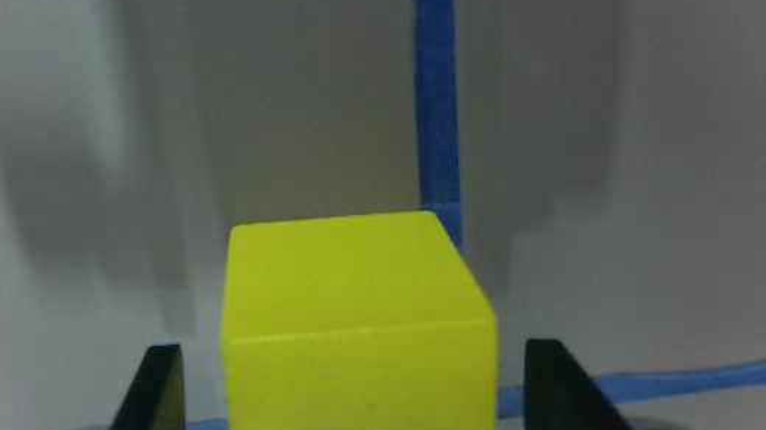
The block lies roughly 0.043 m from the fingertips.
